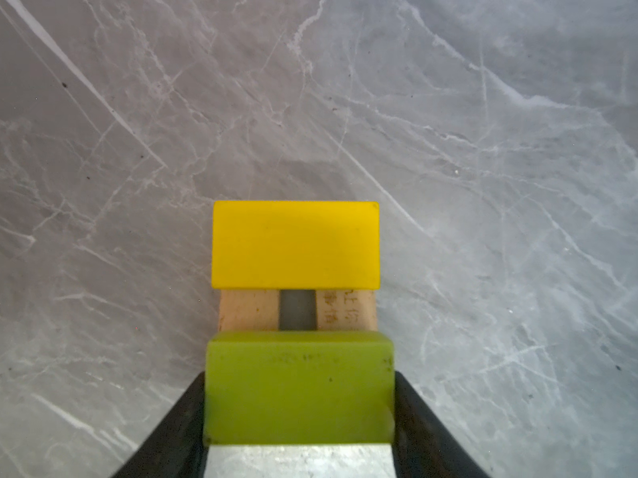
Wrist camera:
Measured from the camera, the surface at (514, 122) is 13.6 cm away.
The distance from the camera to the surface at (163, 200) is 12.2 cm.
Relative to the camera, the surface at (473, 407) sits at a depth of 12.8 cm.
